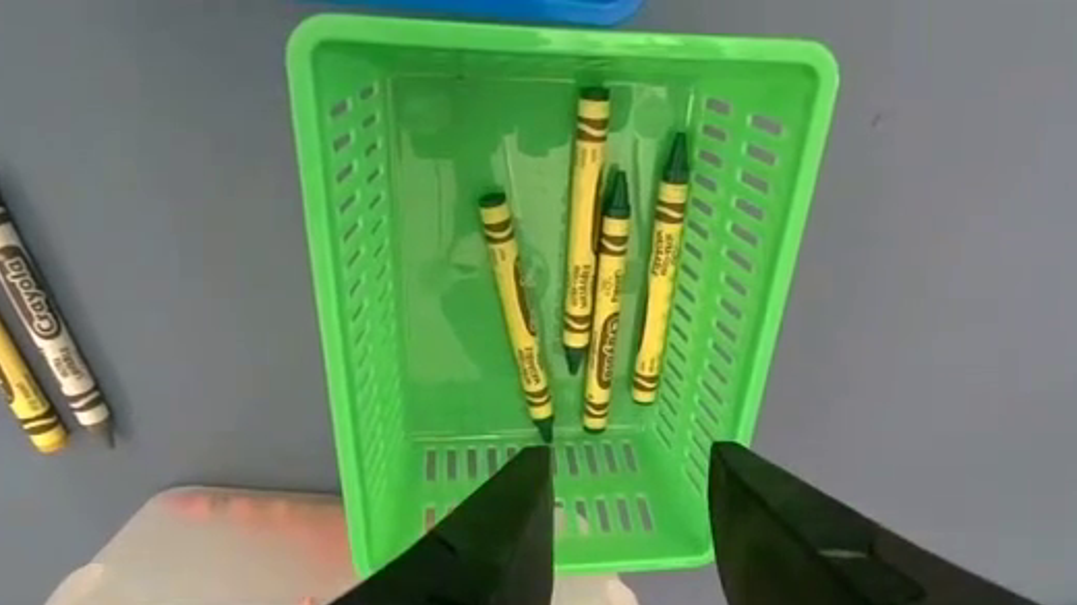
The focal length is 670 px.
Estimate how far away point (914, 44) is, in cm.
19.5
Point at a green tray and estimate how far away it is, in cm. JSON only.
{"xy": [558, 291], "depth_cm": 21.7}
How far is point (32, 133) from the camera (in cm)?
17.5
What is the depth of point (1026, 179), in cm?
22.3
